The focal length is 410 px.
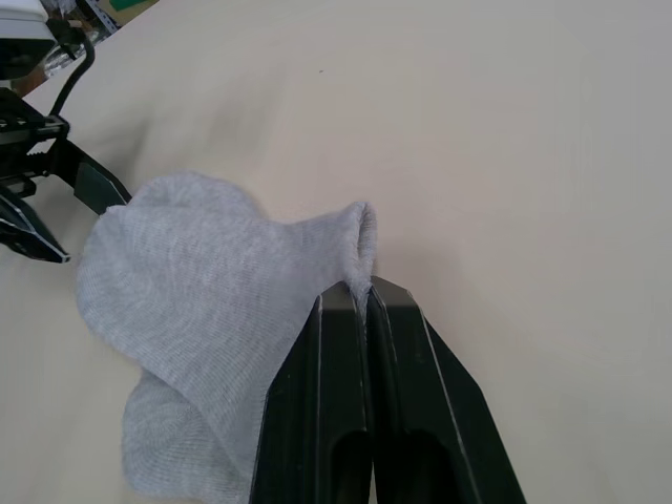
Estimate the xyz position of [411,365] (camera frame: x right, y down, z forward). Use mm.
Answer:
(12, 18, 65)

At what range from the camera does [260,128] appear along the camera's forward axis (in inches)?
10.05

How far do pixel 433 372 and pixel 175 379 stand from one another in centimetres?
10.0

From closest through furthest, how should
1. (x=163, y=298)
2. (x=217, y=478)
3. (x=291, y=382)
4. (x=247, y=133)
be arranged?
(x=291, y=382) < (x=217, y=478) < (x=163, y=298) < (x=247, y=133)

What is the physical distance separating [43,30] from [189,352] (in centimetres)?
17.7

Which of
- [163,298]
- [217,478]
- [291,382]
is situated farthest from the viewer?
[163,298]

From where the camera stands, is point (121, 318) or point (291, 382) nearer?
point (291, 382)

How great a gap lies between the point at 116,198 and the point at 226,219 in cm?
10.3

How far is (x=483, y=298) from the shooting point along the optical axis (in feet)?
0.43

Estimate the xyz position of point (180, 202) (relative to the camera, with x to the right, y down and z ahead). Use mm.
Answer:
(-77, -23, 204)

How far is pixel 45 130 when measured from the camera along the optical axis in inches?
9.11

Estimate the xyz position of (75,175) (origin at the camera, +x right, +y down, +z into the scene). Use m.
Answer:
(-0.159, -0.044, 0.248)

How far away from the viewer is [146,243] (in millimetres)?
183

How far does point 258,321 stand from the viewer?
12.9cm

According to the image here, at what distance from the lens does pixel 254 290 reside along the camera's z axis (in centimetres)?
13.9

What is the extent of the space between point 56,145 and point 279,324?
0.21 m

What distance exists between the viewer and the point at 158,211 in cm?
19.4

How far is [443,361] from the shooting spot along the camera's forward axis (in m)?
0.07

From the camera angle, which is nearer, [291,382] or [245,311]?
[291,382]

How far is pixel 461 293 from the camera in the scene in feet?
0.44

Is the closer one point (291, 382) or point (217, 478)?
point (291, 382)

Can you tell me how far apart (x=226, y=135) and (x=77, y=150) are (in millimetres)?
87

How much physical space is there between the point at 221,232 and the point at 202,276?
0.068 ft
